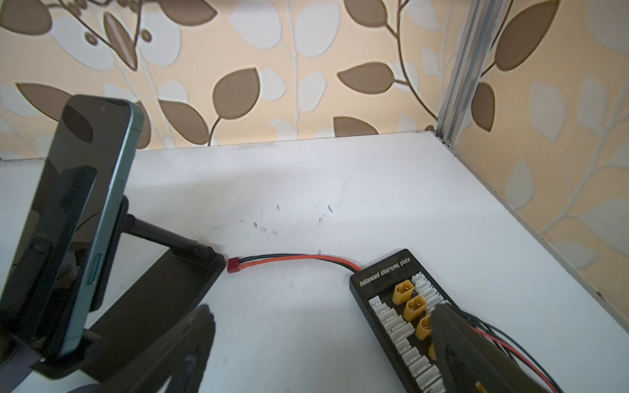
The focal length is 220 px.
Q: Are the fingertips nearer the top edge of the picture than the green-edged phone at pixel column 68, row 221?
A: No.
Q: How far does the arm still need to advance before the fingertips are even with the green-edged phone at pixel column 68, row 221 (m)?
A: 0.047 m.
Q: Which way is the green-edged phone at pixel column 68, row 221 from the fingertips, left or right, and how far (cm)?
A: Left by 15.3 cm.
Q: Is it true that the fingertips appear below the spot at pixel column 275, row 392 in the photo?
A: No.
